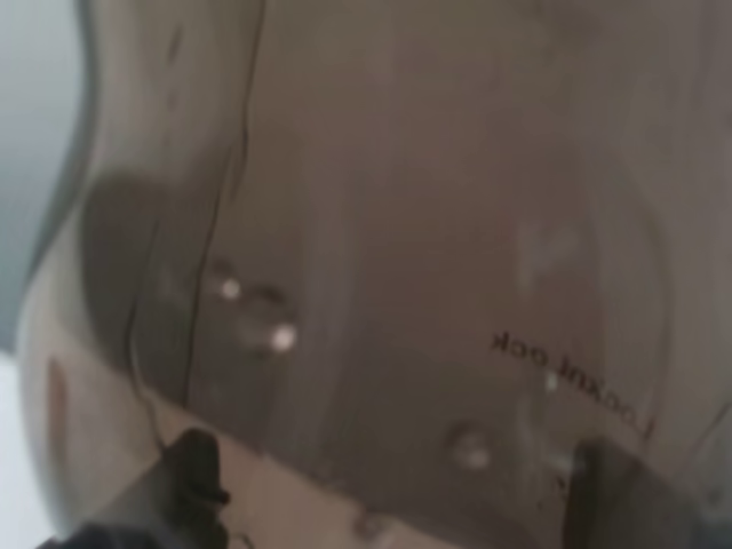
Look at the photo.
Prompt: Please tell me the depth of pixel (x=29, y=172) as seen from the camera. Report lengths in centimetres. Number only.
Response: 52.5

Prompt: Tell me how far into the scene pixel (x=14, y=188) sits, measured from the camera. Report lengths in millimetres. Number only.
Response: 531

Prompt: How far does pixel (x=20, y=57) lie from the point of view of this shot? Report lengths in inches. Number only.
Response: 19.3

